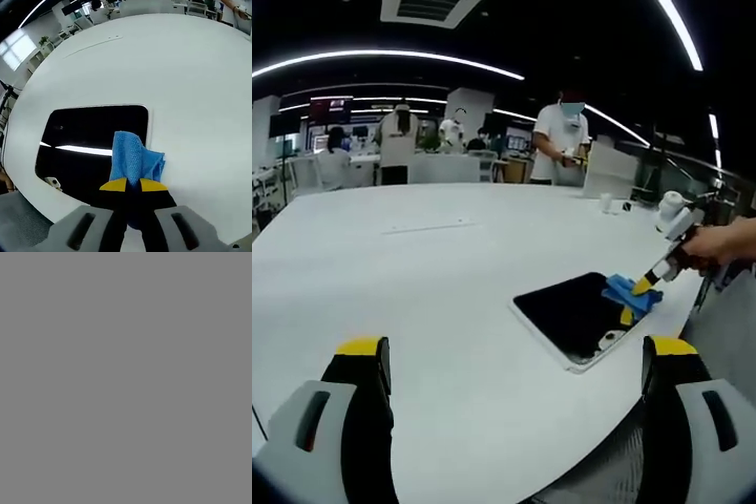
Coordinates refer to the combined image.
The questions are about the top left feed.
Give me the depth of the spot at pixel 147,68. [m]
0.211 m
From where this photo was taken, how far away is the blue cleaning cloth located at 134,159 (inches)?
4.2 in
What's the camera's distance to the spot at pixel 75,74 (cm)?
28.3 cm
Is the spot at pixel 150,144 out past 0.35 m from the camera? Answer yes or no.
no
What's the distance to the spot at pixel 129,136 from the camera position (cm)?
12.1 cm
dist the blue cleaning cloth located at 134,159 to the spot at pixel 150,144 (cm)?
4.3 cm
